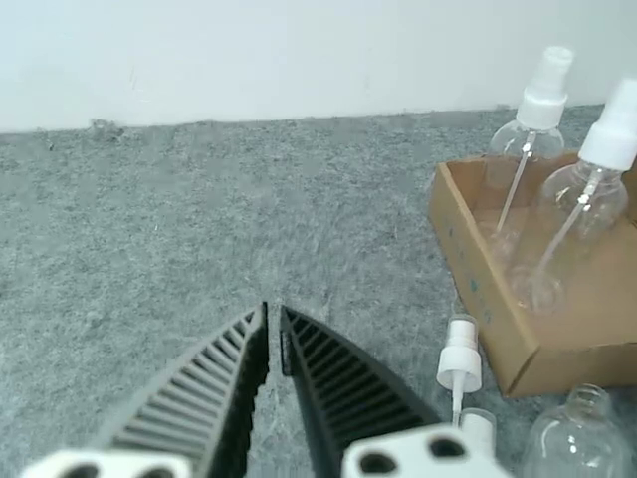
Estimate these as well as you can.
<question>Now find how far point (x=315, y=374) is from the pale wall at (x=299, y=50). Answer in centimetres.</question>
<answer>46.6 cm</answer>
<question>Now find how far point (x=331, y=54) is from point (x=443, y=319). Answer in centimetres.</question>
<answer>32.6 cm</answer>
<question>Now find how far point (x=401, y=330) is from point (x=62, y=216). Answer in centimetres.</question>
<answer>31.3 cm</answer>
<question>Now find how far point (x=397, y=109) is from point (x=112, y=400). Answer in centimetres.</question>
<answer>43.1 cm</answer>
<question>Which is the more distant of point (x=401, y=330) and the pale wall at (x=299, y=50)?</question>
<answer>the pale wall at (x=299, y=50)</answer>
<question>Point (x=443, y=319) vs point (x=112, y=400): how much deeper into the scene is the first, in centimetres?</question>
<answer>4.3 cm</answer>
<question>If you measured from the camera, would point (x=331, y=54) or point (x=62, y=216) be closer?</question>
<answer>point (x=62, y=216)</answer>
<question>In this picture, how far from the camera is point (x=315, y=374), in centimetres?</question>
<answer>10.2 cm</answer>
